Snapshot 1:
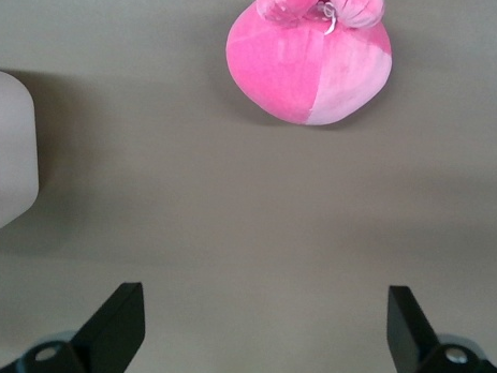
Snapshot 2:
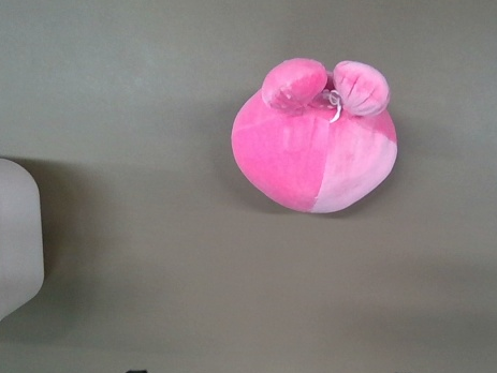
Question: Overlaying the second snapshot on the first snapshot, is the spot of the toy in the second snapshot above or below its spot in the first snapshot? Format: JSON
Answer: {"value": "below"}

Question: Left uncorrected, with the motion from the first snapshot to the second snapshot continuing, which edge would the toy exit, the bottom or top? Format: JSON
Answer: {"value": "bottom"}

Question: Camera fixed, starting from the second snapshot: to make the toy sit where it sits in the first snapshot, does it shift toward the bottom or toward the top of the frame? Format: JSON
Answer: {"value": "toward the top"}

